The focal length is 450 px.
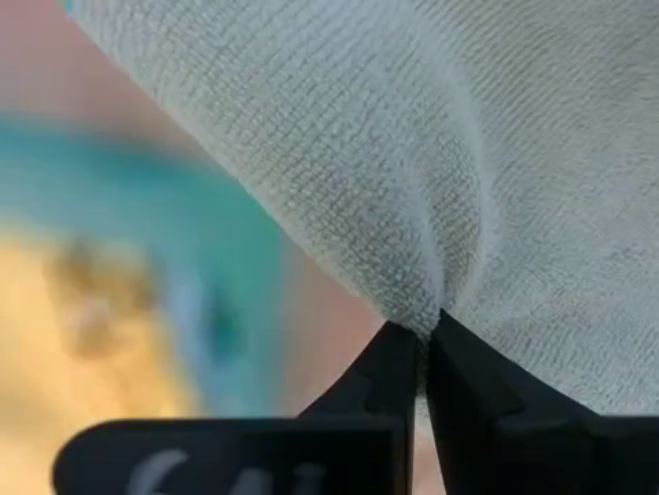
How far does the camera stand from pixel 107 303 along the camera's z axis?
200 millimetres

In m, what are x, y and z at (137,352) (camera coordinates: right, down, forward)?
(-0.087, 0.048, 0.212)

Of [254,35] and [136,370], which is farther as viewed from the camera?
[136,370]

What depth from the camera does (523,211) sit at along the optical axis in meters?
0.135

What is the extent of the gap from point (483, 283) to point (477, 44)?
70 millimetres

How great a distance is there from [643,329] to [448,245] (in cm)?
9.0

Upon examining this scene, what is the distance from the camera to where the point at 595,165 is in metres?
0.133

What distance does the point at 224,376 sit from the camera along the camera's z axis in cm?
21.9

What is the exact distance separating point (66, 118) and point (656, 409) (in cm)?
24.4

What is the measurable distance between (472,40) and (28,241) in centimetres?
18.4

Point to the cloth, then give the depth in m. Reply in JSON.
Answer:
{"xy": [549, 180], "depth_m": 0.134}

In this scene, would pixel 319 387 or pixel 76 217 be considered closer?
pixel 76 217

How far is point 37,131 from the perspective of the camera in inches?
6.92

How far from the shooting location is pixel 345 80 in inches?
3.95

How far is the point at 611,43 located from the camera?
118 mm

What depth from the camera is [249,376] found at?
0.722ft

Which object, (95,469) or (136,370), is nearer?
(95,469)

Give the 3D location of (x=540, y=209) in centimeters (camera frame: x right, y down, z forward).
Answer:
(6.7, -1.2, 13.5)
